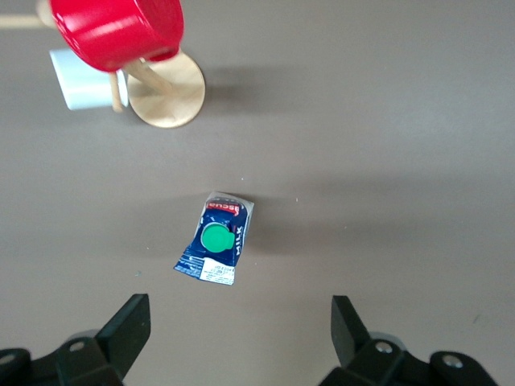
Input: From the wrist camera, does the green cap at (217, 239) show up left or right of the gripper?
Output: Left.
